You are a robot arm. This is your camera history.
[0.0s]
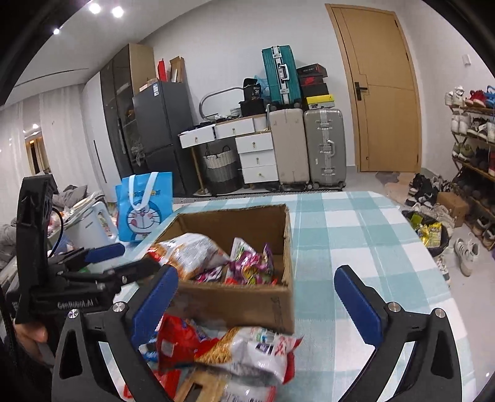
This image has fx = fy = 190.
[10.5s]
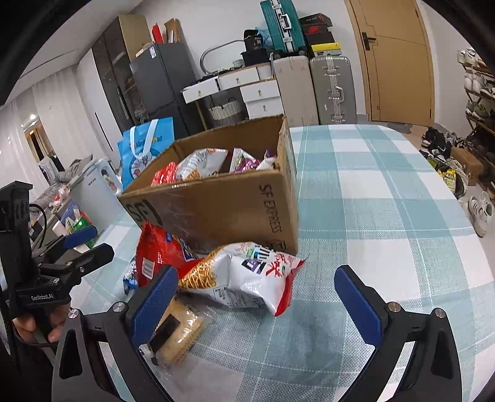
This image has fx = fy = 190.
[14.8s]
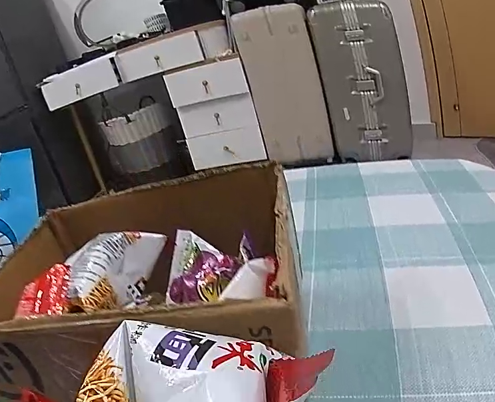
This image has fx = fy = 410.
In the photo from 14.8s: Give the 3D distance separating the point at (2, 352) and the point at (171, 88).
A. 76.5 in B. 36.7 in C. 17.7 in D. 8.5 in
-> A. 76.5 in
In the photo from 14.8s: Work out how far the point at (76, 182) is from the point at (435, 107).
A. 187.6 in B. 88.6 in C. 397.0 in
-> B. 88.6 in
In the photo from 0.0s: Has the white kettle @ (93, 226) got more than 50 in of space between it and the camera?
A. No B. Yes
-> A. No
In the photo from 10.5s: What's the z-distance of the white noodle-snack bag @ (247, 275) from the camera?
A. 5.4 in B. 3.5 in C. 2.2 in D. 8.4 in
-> A. 5.4 in
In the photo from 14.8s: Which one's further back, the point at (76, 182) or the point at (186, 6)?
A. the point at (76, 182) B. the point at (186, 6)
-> A. the point at (76, 182)
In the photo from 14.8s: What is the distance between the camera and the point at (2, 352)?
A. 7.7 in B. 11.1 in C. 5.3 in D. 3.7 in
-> A. 7.7 in
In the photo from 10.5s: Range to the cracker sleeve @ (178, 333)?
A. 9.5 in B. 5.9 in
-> B. 5.9 in
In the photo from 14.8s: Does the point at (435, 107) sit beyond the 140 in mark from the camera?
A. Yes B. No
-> B. No
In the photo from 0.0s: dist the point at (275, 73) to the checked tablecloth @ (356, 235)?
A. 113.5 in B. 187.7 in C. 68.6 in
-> C. 68.6 in
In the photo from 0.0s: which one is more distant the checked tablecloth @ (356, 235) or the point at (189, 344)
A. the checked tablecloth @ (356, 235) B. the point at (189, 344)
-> A. the checked tablecloth @ (356, 235)
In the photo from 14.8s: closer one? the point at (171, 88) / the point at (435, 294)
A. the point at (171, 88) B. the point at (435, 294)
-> B. the point at (435, 294)
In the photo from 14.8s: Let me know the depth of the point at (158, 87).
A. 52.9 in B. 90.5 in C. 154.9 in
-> B. 90.5 in
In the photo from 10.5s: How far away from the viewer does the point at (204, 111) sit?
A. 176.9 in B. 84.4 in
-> B. 84.4 in
